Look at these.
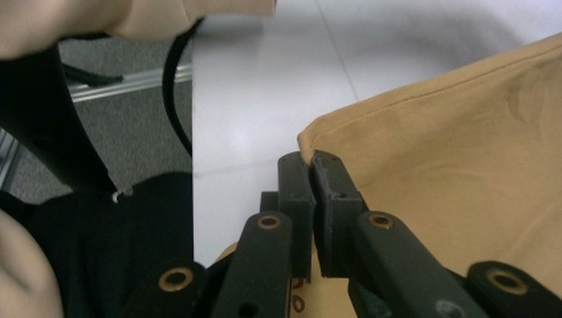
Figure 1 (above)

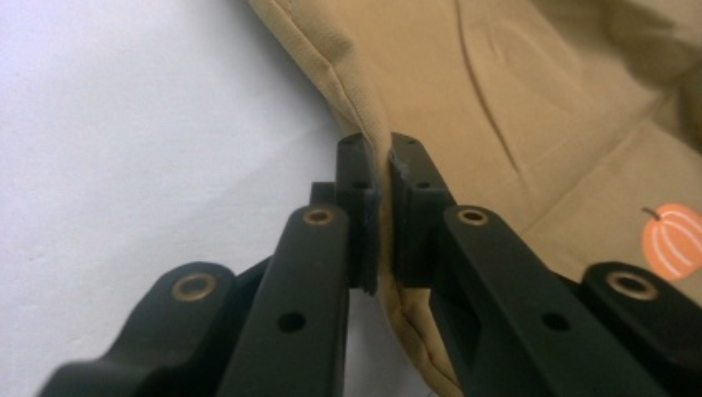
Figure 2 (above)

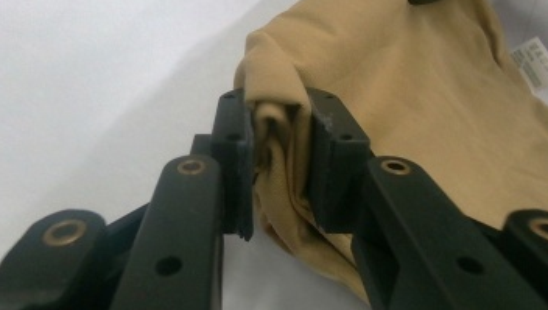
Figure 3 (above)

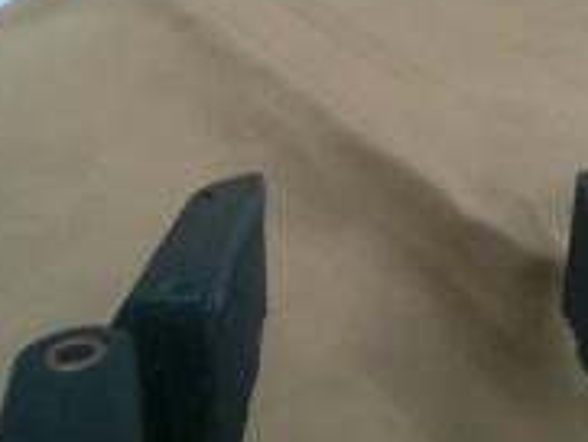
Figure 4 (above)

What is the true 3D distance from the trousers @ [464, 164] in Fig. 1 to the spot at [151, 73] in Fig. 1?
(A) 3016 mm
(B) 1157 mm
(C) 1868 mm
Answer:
(B)
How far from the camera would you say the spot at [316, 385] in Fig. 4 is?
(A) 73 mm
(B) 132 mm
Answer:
(B)
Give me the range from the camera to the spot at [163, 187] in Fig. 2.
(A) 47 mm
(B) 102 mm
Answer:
(B)
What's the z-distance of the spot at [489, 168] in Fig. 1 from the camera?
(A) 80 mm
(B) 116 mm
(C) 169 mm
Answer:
(C)
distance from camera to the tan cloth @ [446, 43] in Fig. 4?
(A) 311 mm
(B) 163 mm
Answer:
(B)
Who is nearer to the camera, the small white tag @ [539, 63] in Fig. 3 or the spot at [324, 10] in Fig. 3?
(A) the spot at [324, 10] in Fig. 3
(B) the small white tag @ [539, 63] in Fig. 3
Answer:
(A)
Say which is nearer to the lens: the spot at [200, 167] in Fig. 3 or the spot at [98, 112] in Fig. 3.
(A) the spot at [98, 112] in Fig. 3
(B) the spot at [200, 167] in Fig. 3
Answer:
(B)
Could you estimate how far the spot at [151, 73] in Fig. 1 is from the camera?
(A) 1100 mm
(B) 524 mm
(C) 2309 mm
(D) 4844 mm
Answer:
(A)
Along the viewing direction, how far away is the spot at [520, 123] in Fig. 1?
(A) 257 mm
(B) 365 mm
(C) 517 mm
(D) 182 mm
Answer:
(D)
